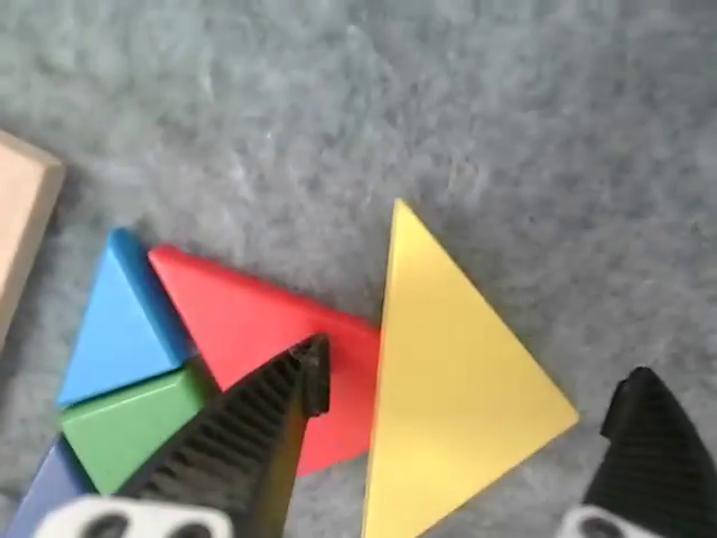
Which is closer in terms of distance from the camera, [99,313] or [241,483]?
[241,483]

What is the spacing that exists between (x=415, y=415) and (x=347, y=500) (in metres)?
0.035

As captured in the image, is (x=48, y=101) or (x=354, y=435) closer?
(x=48, y=101)

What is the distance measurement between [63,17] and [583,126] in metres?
0.108

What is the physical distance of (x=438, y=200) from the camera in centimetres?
11.4

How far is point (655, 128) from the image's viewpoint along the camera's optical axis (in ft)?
0.360

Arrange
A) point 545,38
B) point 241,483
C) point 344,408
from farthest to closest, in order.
point 344,408
point 545,38
point 241,483

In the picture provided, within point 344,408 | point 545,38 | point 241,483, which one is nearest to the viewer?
point 241,483

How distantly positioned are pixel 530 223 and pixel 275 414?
0.070m

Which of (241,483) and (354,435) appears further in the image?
(354,435)

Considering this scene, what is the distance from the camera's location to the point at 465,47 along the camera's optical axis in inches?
4.10

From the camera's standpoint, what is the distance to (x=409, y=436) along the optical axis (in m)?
0.126

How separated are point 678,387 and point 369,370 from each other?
0.079 meters

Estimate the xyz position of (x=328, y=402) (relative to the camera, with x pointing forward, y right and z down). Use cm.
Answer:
(11.3, -0.5, 3.1)

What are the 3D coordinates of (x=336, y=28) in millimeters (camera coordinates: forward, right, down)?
(102, -3, -47)

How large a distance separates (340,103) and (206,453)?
0.236ft

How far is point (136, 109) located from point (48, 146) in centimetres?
2.0

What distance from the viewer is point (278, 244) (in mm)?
115

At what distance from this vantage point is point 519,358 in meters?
0.123

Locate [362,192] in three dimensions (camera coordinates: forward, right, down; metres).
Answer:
(0.112, 0.002, -0.016)

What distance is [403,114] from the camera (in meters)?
0.108

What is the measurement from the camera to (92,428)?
123mm

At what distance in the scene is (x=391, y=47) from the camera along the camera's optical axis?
103 mm
